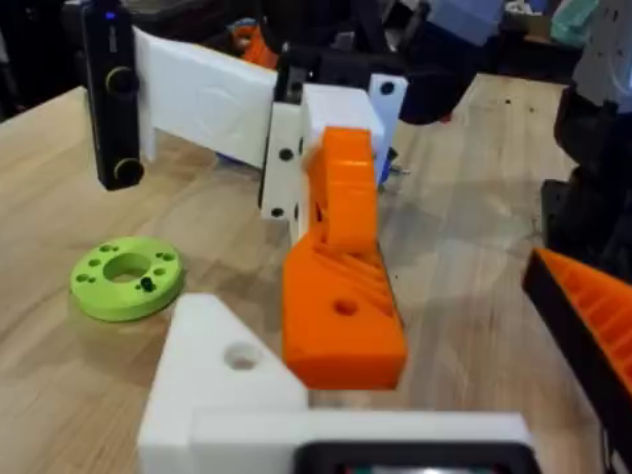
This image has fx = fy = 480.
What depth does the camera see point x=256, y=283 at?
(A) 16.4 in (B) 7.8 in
A
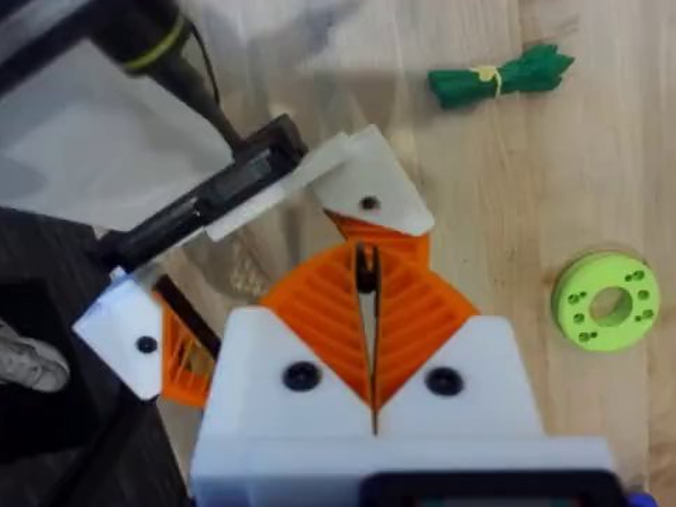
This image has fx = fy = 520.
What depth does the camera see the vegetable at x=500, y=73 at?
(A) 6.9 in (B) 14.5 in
B
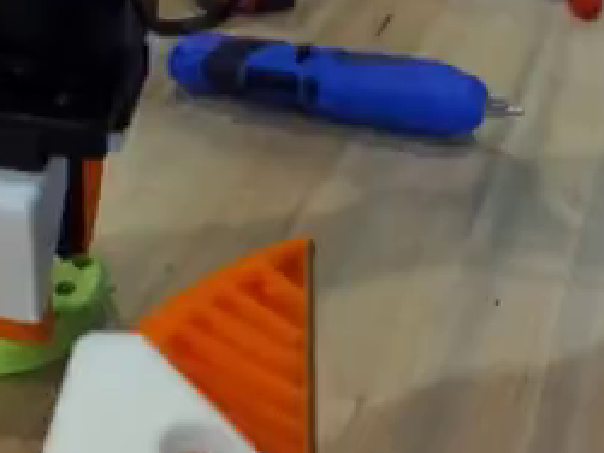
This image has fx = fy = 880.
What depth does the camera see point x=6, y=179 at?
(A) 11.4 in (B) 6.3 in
A
